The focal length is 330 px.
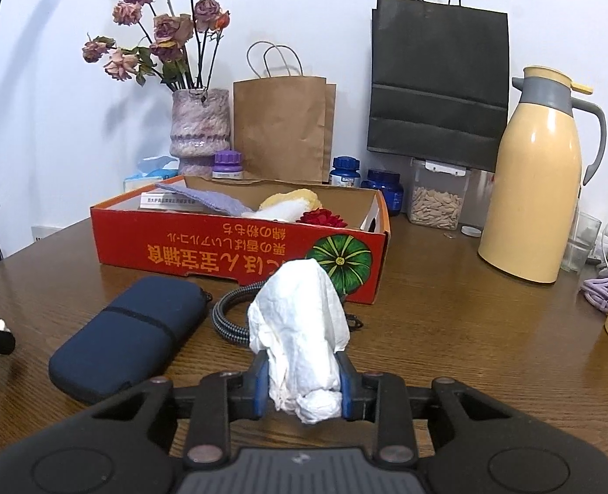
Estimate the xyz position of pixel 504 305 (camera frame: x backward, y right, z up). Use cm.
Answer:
(-31.1, 22.6, -6.0)

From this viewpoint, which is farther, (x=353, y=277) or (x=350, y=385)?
(x=353, y=277)

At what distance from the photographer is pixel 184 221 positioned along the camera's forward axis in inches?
11.67

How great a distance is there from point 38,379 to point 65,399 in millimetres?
36

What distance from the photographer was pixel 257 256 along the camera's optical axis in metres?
0.297

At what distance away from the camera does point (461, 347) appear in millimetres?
238

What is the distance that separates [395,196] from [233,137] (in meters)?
0.367

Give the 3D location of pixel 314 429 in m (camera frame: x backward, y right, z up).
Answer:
(-0.160, 0.006, -0.100)

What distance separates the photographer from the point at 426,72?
0.491 metres

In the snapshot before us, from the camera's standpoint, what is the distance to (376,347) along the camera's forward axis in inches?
9.31

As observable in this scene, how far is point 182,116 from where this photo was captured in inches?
23.51

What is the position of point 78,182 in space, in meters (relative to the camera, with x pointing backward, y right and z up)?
(-0.871, -0.737, 0.234)

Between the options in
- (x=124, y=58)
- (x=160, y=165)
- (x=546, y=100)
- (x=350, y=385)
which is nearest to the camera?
(x=350, y=385)

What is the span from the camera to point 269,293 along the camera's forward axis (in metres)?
0.145

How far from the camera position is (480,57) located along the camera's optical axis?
17.57 inches

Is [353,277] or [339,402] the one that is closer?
[339,402]

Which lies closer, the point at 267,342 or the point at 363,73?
the point at 267,342

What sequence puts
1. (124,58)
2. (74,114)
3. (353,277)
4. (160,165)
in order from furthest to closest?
(74,114)
(160,165)
(124,58)
(353,277)

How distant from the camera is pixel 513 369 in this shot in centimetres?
21.0

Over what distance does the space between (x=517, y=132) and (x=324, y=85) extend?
37.2 centimetres

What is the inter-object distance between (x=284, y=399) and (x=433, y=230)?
20.64 inches

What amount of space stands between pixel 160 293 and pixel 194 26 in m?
0.528

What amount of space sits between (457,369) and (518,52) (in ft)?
2.300
